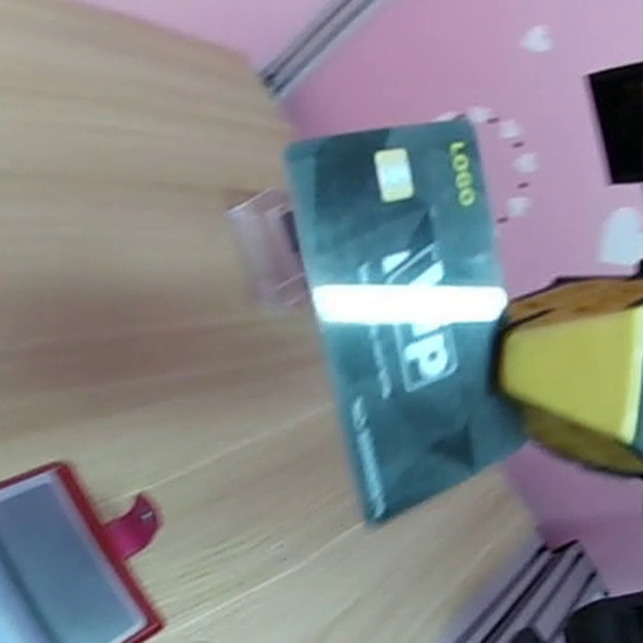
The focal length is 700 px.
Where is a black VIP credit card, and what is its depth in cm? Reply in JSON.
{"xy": [391, 206], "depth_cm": 15.4}
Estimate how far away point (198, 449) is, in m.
0.43
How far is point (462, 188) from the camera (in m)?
0.17
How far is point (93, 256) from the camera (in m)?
0.44
